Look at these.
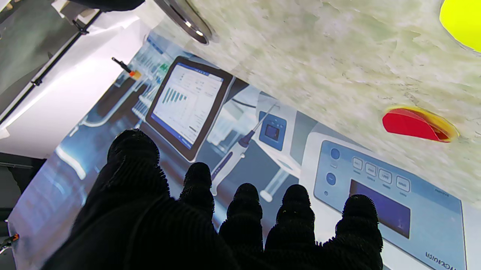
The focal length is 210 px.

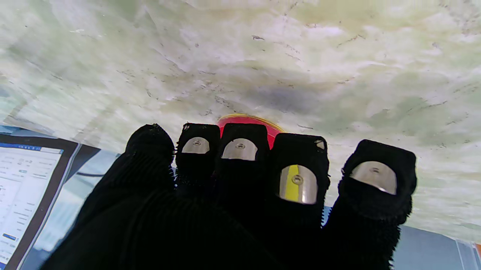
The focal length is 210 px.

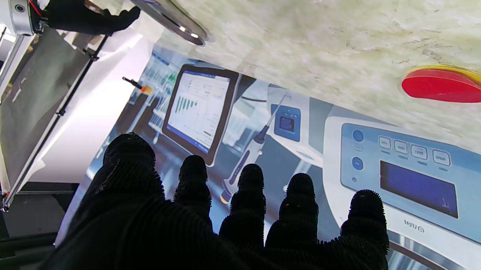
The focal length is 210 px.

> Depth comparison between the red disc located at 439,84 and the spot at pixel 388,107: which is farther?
spot at pixel 388,107
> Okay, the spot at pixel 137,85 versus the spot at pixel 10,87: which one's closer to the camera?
spot at pixel 137,85
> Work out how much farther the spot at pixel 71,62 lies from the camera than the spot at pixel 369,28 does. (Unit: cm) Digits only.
105.1
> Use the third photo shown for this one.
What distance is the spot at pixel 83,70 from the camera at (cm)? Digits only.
114.5
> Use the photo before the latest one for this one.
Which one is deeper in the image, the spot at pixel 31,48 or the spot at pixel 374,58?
spot at pixel 31,48
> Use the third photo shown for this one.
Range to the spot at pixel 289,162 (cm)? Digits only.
58.0
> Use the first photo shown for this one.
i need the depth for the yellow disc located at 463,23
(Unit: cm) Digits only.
13.0
